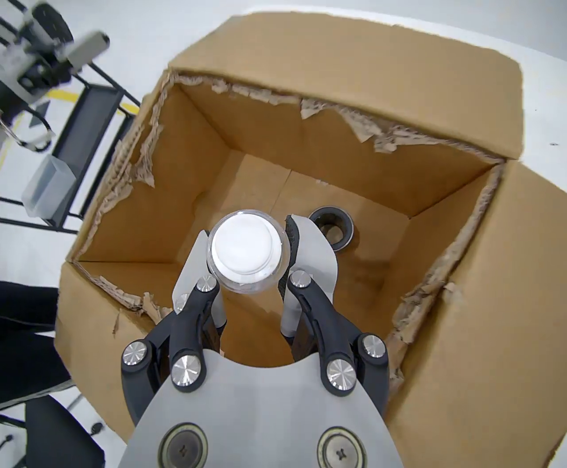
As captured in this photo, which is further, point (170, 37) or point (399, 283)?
point (170, 37)

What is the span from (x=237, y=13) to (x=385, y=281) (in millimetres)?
1877

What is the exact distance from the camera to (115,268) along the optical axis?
234 millimetres

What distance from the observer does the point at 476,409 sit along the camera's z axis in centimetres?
10.9

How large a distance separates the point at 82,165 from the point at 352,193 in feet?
3.906

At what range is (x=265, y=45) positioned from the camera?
0.190 metres

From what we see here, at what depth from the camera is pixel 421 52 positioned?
149mm

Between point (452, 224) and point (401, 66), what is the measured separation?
12.3 cm

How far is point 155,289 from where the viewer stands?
228mm

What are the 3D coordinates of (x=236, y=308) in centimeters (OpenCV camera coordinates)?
(-5.0, 11.5, 30.4)

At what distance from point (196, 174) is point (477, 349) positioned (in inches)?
13.23

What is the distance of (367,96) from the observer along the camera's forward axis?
15.0cm

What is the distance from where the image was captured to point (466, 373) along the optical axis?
0.368 ft

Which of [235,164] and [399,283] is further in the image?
[235,164]

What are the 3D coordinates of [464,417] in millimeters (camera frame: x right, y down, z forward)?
(116, 113, 110)

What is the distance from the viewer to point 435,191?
0.189 m
